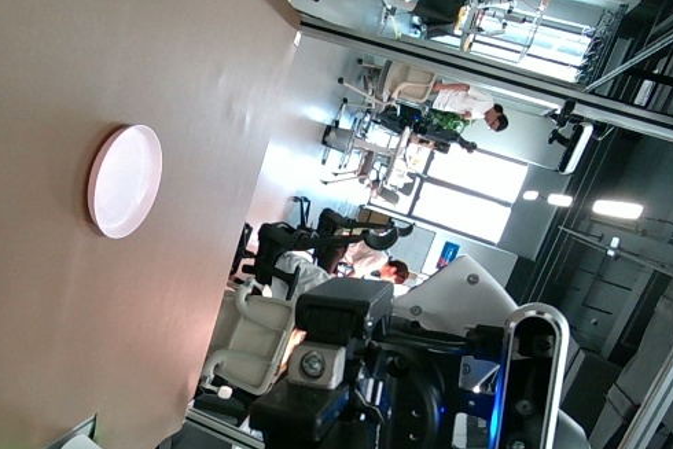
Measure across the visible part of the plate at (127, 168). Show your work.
True size ≈ 18.4 cm
Edges: (110, 237), (138, 125)
Apparent size = √((138 − 110)² + (237 − 125)²) = 115 px
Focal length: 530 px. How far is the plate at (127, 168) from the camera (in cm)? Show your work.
Distance from the camera = focal length × true size / apparent size = 530 × 18.4 / 115 = 84.8 cm
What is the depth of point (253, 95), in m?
1.26
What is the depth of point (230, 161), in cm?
127.6
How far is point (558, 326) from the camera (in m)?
0.25
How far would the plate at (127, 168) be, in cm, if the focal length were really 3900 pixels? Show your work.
Distance from the camera = focal length × true size / apparent size = 3900 × 18.4 / 115 = 624.0 cm
